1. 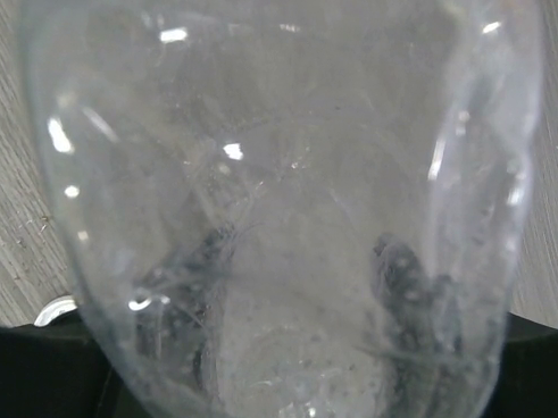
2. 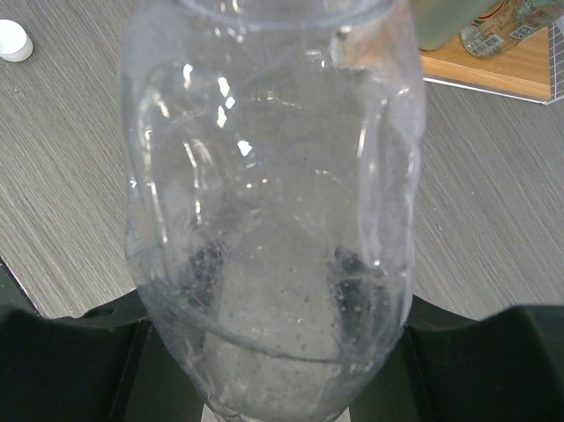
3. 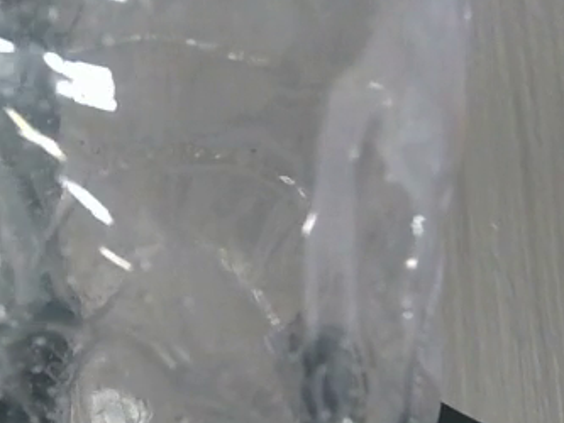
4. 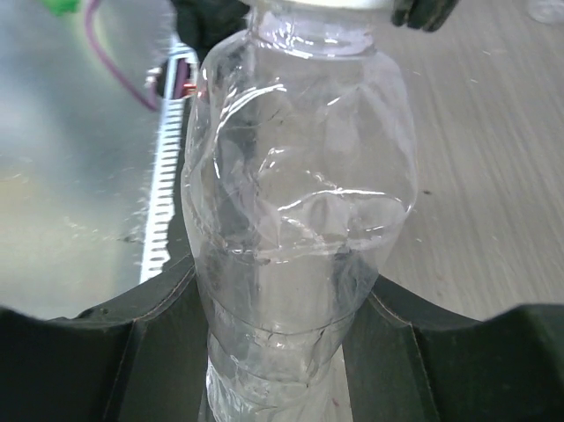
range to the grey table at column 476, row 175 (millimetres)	389
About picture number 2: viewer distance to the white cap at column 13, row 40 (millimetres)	289
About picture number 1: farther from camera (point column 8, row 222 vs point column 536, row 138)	point column 536, row 138
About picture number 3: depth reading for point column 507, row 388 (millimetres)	380
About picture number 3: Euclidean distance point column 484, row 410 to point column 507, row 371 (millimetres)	25
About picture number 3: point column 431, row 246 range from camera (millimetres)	387
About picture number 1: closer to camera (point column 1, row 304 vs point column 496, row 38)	point column 1, row 304
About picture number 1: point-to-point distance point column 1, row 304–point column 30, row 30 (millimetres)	134
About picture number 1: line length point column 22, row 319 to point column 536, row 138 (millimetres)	392
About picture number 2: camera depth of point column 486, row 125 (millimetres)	422
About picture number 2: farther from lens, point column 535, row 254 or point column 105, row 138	point column 535, row 254
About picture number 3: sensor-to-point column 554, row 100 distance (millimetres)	416
